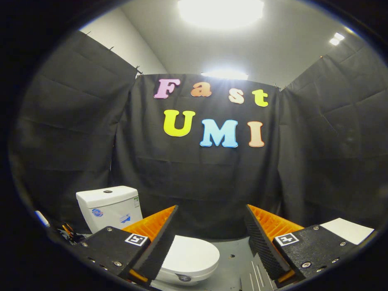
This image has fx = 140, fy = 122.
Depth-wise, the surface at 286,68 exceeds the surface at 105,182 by 3.4ft.
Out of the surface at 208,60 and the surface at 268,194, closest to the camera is the surface at 268,194.
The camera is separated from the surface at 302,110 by 2.9ft.
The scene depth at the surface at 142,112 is 4.5ft.
